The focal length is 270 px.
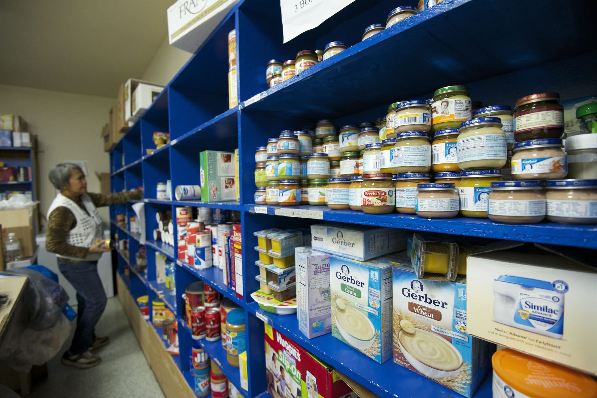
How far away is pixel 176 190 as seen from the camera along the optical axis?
1.88 meters

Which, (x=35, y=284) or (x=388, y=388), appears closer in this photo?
(x=388, y=388)

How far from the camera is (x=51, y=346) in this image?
2.06m

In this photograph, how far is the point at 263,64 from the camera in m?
1.26

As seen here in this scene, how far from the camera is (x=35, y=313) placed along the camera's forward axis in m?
1.88

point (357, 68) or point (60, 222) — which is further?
point (60, 222)

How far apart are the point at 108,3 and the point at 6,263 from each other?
2.69 meters

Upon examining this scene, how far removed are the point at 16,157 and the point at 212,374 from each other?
5.63 metres

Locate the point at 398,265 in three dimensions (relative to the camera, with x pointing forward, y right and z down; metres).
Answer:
(0.80, 0.29, 0.19)

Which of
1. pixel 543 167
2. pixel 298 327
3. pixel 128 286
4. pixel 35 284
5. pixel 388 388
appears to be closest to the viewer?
pixel 543 167

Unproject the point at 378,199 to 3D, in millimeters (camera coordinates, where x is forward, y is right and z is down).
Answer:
(694, 202, 1)

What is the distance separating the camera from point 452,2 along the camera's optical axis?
1.71 feet

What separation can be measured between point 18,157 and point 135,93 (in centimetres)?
373

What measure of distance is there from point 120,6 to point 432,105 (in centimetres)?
355

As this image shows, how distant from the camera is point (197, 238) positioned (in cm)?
176

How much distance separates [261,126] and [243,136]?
0.36 feet

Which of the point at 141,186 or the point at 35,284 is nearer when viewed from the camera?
the point at 35,284

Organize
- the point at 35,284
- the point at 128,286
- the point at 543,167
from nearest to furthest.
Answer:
the point at 543,167 < the point at 35,284 < the point at 128,286

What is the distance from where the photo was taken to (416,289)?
2.35 ft

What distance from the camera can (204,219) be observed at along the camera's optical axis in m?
1.94

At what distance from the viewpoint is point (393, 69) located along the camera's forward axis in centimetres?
81

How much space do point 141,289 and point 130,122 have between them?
2199 mm

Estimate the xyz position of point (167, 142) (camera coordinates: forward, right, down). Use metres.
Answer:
(2.71, -1.31, -0.56)
